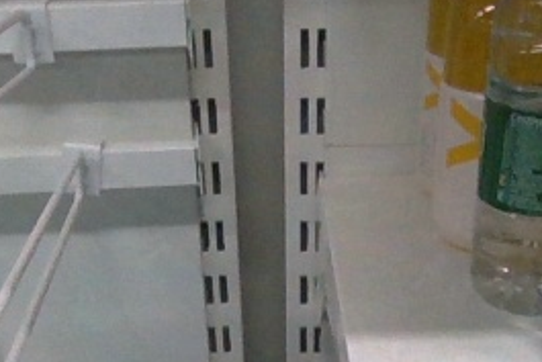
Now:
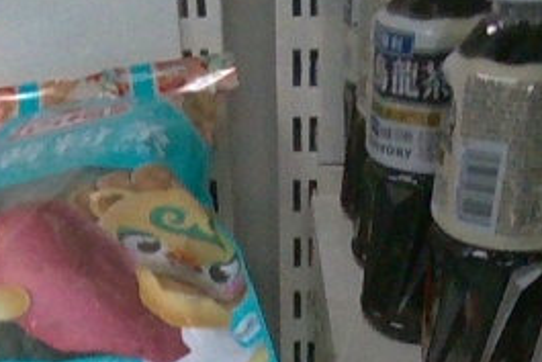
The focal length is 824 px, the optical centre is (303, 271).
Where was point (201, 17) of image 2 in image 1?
[229, 353]
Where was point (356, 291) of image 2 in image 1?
out of view
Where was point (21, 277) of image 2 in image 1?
out of view
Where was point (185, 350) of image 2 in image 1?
out of view
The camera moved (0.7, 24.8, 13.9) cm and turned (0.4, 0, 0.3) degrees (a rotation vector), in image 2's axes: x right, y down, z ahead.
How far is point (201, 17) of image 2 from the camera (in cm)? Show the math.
In image 1: (229, 353)
Lens distortion: small
With the camera's turn undone = (229, 353) rotated by (-0.4, 0, -0.3) degrees = (229, 359)
Disparity in y = 359 - 17 = 342 px
Pixels from centre = 359 - 271 = 88 px
Depth = (focal length × move down - pixels from centre × move ahead) / disparity = (824 × 24.8 - 88 × 13.9) / 342 = (20435.2 - 1223.2) / 342 = 19212 / 342 = 56.2 cm
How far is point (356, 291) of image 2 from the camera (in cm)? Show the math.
In image 1: out of view, so can't triangulate
Depth by eye ≈ 49.6 cm
